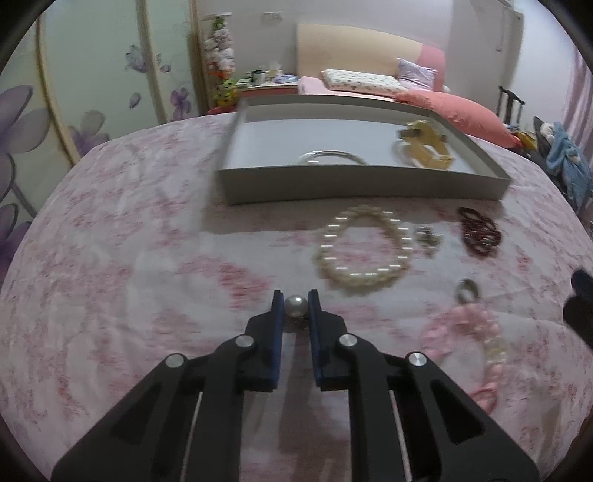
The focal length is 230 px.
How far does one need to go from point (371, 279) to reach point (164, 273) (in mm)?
137

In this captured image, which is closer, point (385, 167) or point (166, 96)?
point (385, 167)

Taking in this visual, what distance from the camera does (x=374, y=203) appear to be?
0.594 feet

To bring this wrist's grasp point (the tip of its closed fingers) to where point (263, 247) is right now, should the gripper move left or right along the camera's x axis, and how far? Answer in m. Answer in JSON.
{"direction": "left", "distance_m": 0.022}

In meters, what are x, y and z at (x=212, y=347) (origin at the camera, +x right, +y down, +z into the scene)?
(-0.046, 0.058, 0.109)

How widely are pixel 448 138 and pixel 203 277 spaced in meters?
0.382

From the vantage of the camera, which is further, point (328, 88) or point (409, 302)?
point (328, 88)

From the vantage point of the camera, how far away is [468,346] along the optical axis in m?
0.103

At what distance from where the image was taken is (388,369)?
67 mm

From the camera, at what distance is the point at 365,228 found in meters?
0.164

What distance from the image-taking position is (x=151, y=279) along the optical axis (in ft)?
0.440

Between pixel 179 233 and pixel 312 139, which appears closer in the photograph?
pixel 179 233

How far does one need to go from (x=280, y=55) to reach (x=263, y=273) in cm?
214.0

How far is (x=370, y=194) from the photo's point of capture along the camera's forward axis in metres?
0.181

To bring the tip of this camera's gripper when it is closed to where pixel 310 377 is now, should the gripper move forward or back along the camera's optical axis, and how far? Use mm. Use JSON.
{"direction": "back", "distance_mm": 30}

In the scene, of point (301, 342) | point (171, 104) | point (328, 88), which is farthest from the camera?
point (328, 88)

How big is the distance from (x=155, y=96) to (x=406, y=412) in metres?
1.607

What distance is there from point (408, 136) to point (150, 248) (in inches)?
11.41

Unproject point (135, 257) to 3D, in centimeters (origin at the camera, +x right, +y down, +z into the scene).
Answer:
(-12.5, 1.2, 14.5)

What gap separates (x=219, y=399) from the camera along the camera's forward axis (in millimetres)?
50

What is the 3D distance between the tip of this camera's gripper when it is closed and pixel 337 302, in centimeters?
2.5

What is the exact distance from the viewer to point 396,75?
5.038 feet

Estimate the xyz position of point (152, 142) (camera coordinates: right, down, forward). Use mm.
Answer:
(-221, -153, 276)

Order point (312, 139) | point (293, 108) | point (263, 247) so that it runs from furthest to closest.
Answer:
point (293, 108) > point (312, 139) > point (263, 247)

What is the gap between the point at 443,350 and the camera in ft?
0.341

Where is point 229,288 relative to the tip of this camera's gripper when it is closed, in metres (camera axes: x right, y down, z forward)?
(-0.040, -0.006, 0.002)

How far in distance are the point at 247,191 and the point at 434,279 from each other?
0.151 metres
